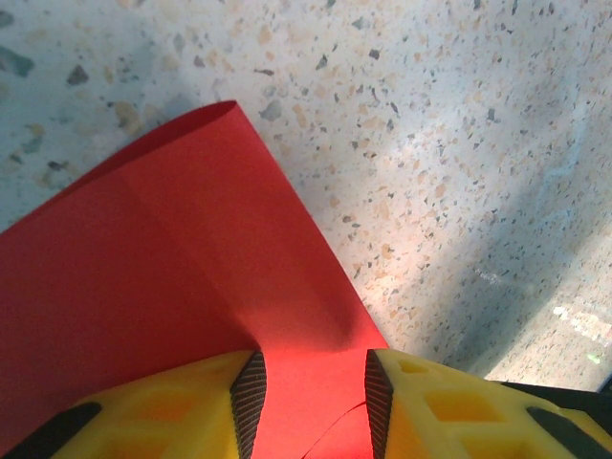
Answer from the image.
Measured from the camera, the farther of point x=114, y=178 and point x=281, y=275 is point x=281, y=275.
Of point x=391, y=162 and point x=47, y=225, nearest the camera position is point x=47, y=225.
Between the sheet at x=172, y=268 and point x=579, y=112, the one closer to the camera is the sheet at x=172, y=268.
